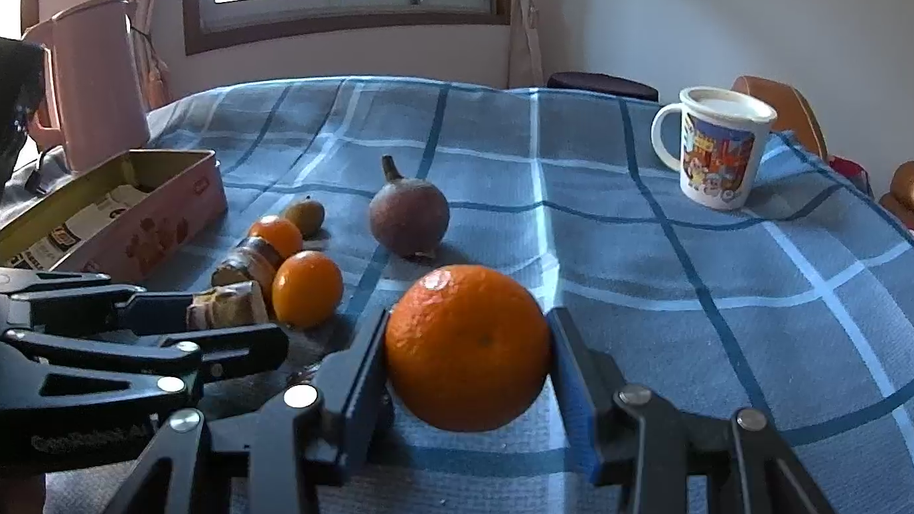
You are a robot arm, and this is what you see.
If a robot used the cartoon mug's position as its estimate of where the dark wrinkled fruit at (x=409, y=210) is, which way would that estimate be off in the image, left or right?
right

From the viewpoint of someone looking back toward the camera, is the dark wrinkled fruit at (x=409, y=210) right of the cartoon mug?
yes

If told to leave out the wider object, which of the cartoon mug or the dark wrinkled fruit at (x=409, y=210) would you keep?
the dark wrinkled fruit

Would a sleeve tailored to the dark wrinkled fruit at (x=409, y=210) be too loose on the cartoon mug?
no

